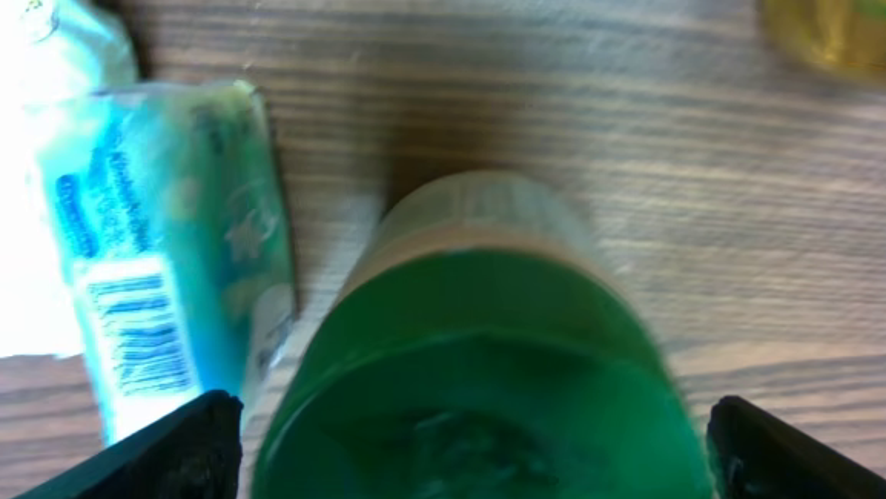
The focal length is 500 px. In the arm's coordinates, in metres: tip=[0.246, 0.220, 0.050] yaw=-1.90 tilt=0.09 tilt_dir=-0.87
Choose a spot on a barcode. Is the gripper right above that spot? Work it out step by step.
Barcode: pixel (134, 310)
Spot straight below the gripper: (478, 286)
Gap right in the picture ≈ -0.065 m
Gap up in the picture ≈ 0.021 m (as if seen from straight overhead; perspective puts the point's pixel below the landing spot)
Picture right, in the arm's axes = (cos(yaw), sin(yaw)) = (cos(-1.90), sin(-1.90)) = (-0.323, -0.946)
Picture up, in the arm's axes = (-sin(yaw), cos(yaw)) = (0.946, -0.323)
Move = gap right × picture right + gap up × picture up = -0.065 × (-0.323, -0.946) + 0.021 × (0.946, -0.323) = (0.041, 0.055) m
New position = tip + move = (0.246, 0.220) + (0.041, 0.055) = (0.287, 0.275) m
Length of the move = √(0.041² + 0.055²) = 0.069 m
Lined up (within 0.02 m)? 0.069 ≥ 0.02, so no
